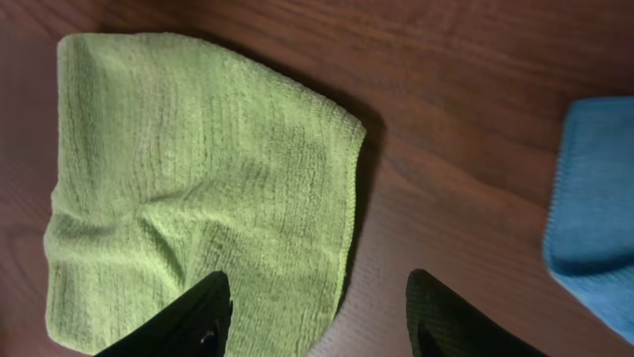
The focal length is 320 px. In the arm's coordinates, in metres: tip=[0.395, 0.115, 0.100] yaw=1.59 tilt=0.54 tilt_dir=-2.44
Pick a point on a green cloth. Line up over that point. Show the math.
Green cloth: at (210, 152)
Where the gripper would land: (378, 230)
Error right in the picture: about -0.125 m
Error up in the picture: about 0.050 m
Picture right, in the arm's axes = (cos(yaw), sin(yaw)) = (cos(1.59), sin(1.59)) = (-0.019, 1.000)
Picture up, in the arm's axes = (-sin(yaw), cos(yaw)) = (-1.000, -0.019)
Move = error right * picture right + error up * picture up = -0.125 * (-0.019, 1.000) + 0.050 * (-1.000, -0.019) = (-0.048, -0.126) m
Goal = tip + move = (0.395, 0.115) + (-0.048, -0.126) = (0.347, -0.011) m
Length of the move = sqrt((-0.048)^2 + (-0.126)^2) = 0.135 m
Lined up before the move (within 0.02 m)? 0.135 >= 0.02, so no
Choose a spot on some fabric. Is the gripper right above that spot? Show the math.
Fabric: at (588, 247)
Where the gripper would land: (378, 230)
Error right in the picture: about 0.104 m
Error up in the picture: about 0.000 m
Picture right, in the arm's axes = (cos(yaw), sin(yaw)) = (cos(1.59), sin(1.59)) = (-0.019, 1.000)
Picture up, in the arm's axes = (-sin(yaw), cos(yaw)) = (-1.000, -0.019)
Move = error right * picture right + error up * picture up = 0.104 * (-0.019, 1.000) + 0.000 * (-1.000, -0.019) = (-0.002, 0.104) m
Goal = tip + move = (0.395, 0.115) + (-0.002, 0.104) = (0.393, 0.219) m
Length of the move = sqrt((-0.002)^2 + 0.104^2) = 0.104 m
Lined up (within 0.02 m)? 0.104 >= 0.02, so no
